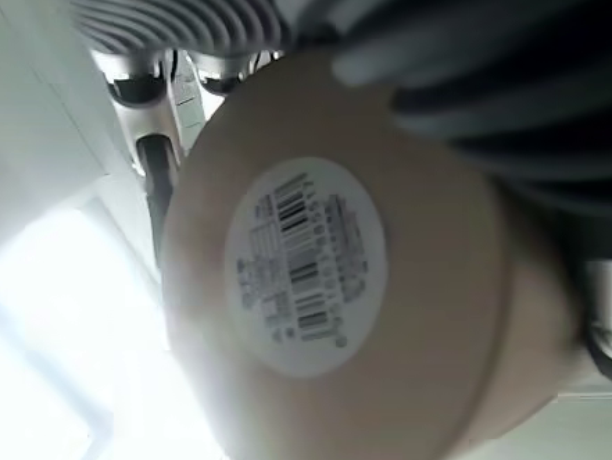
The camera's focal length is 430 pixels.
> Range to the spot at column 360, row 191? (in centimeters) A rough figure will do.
8 cm
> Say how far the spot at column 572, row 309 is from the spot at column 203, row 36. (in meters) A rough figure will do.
0.09 m
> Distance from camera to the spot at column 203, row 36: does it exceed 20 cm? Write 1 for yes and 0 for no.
0
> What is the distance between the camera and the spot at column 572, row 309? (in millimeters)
73 mm
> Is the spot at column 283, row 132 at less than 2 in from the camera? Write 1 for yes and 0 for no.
0
